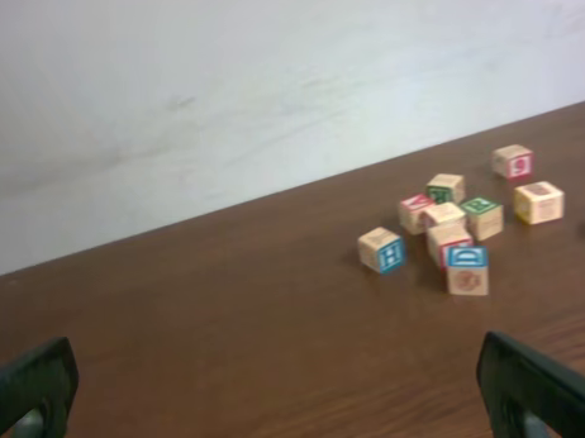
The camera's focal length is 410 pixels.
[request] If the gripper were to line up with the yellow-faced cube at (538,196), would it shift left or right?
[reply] right
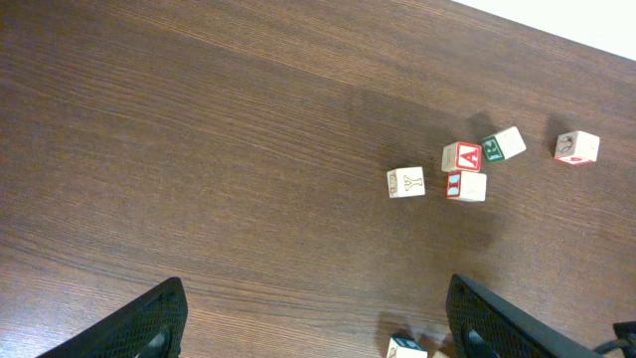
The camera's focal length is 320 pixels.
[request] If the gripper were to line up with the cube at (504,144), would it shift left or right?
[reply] right
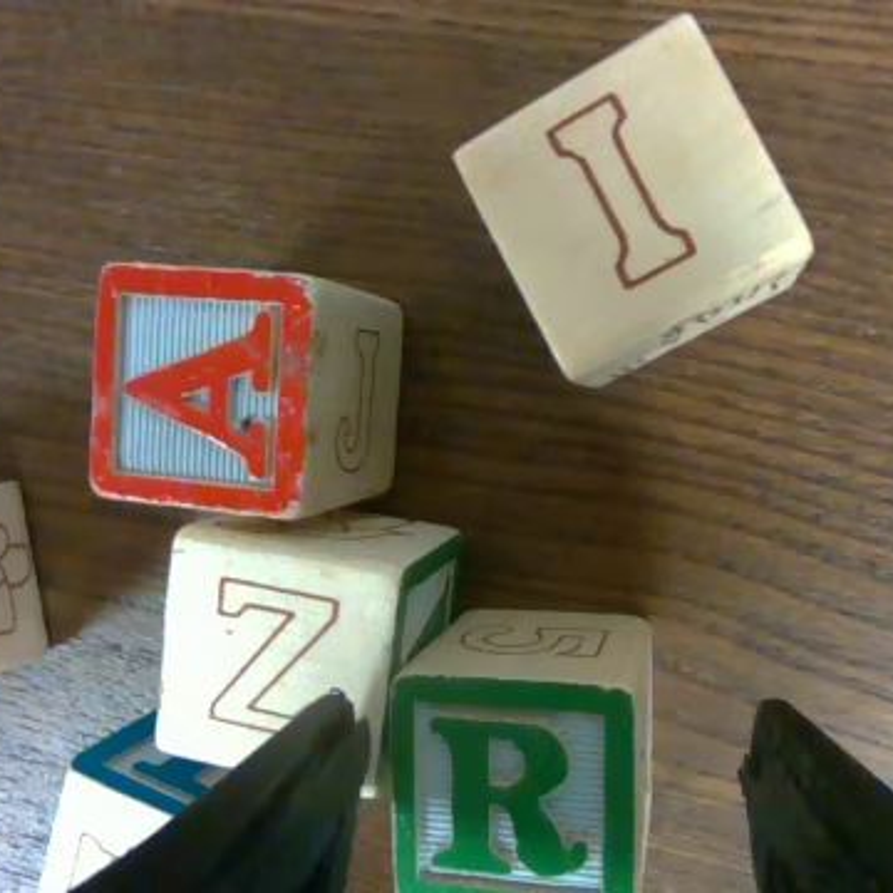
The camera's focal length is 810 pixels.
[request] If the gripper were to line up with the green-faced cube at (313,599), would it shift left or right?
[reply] left
